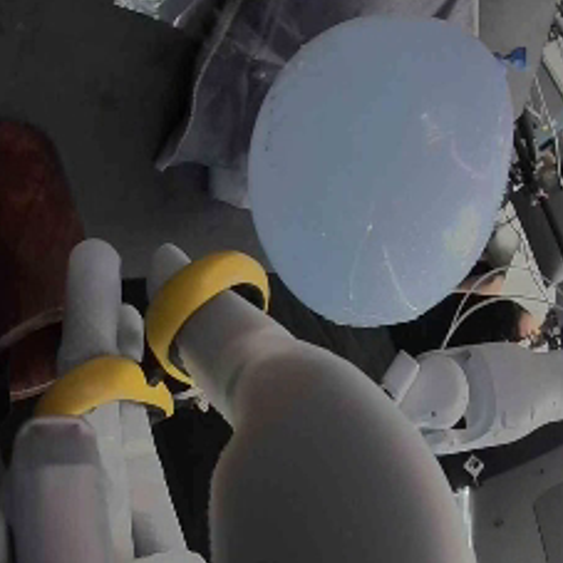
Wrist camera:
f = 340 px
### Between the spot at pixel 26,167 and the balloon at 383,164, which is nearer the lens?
The spot at pixel 26,167.

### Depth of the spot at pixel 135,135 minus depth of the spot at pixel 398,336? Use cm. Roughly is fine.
-239 cm.

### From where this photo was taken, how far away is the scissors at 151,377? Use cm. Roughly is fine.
No scissors in view.

